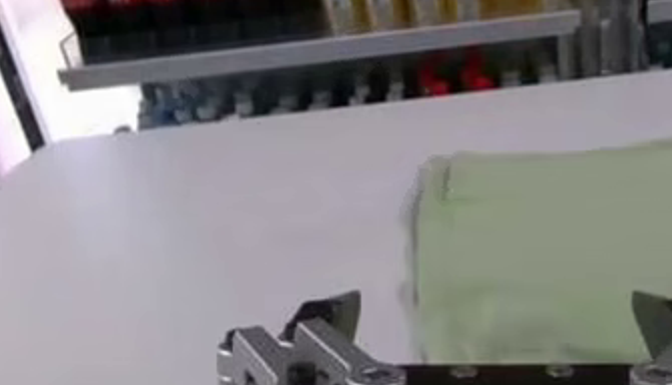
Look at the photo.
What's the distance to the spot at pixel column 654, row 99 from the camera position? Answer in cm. 52.2 cm
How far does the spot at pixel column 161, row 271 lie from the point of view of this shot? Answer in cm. 43.9 cm
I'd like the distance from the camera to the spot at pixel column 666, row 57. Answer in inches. 47.2 in
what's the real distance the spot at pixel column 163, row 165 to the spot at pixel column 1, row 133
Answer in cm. 165.9 cm
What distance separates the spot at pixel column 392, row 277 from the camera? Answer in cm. 38.4 cm
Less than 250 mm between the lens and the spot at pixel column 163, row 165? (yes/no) No
